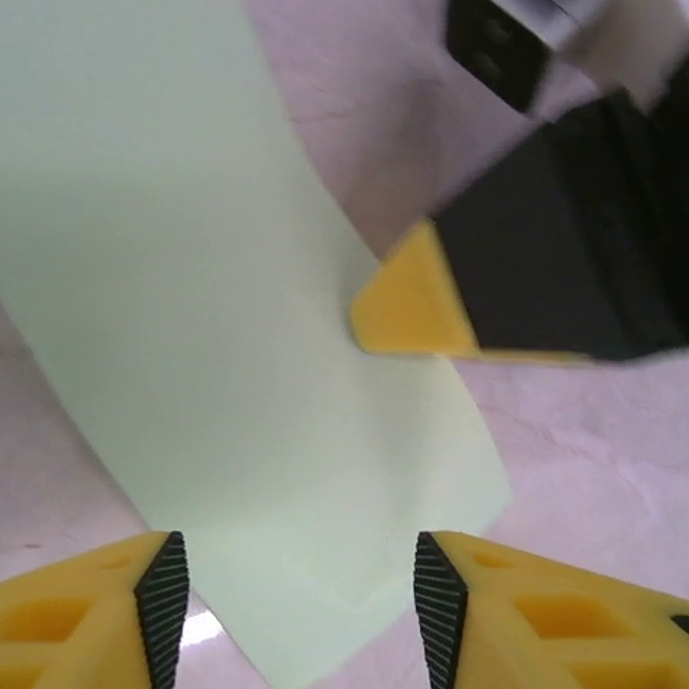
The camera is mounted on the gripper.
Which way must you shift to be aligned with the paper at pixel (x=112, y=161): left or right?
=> I'd say left.
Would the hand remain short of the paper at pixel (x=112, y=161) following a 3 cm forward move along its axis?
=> Yep
